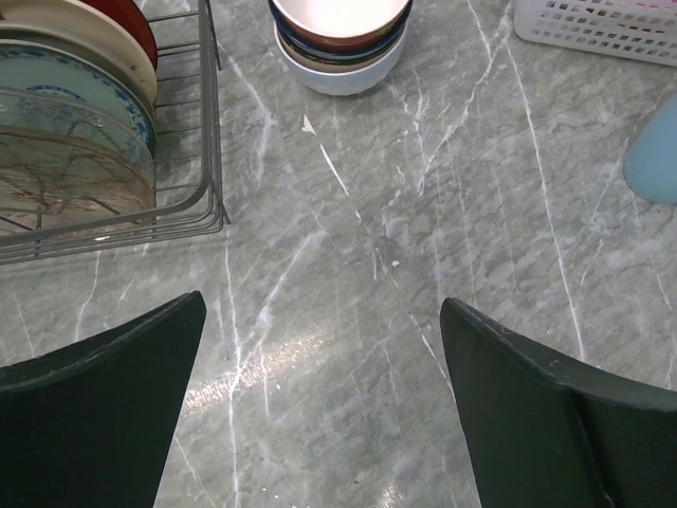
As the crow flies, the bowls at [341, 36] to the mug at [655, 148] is twenty-six centimetres.
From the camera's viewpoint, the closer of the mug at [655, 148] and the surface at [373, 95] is the mug at [655, 148].
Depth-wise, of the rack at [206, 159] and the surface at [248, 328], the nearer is the rack at [206, 159].
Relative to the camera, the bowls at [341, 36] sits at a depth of thirty-one centimetres.
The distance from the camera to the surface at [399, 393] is thirty-three centimetres.
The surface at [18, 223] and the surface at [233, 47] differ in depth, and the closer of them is the surface at [18, 223].
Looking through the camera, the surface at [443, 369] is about thirty-three centimetres away.
